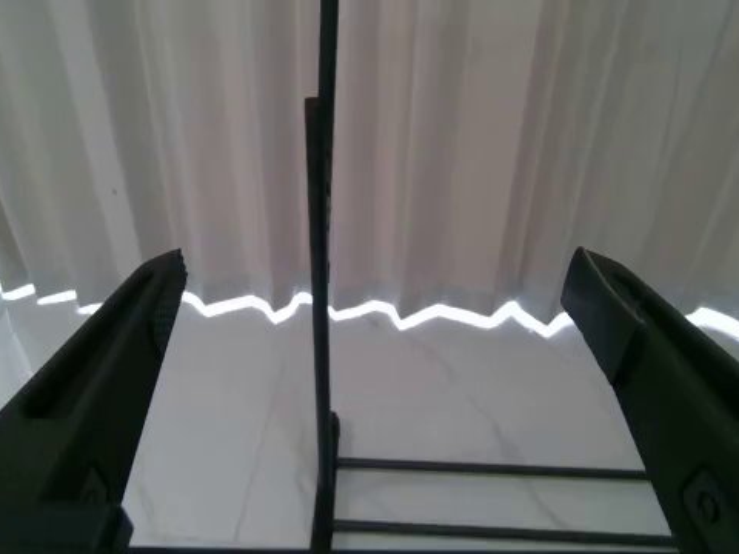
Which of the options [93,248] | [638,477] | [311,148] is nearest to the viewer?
[311,148]

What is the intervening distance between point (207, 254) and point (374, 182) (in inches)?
18.08

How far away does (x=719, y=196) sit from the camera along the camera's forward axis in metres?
1.132

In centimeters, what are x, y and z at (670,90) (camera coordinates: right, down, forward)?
(59.7, -37.3, 103.7)

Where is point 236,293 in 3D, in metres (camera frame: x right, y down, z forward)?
(-0.348, 0.042, 1.287)

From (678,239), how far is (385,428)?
0.789 metres

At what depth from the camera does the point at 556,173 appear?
1.134 meters

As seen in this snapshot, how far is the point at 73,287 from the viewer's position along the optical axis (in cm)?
128.2

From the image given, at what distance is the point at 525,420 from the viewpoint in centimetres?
115.9

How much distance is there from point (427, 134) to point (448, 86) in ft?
0.343

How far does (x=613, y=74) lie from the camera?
103.0 cm

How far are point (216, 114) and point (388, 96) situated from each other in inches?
14.79

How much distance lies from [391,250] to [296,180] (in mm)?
284

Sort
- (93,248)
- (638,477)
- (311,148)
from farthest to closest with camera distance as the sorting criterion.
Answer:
(93,248), (638,477), (311,148)

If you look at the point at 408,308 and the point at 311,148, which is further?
the point at 408,308

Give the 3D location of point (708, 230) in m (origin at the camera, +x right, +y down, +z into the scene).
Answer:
(0.755, -0.105, 1.167)

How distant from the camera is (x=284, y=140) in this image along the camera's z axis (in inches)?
44.02

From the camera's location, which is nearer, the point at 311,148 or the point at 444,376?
the point at 311,148

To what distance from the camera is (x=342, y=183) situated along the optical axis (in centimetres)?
115.4

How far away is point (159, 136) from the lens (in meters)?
1.108

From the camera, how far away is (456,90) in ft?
3.461

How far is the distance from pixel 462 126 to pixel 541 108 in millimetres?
160
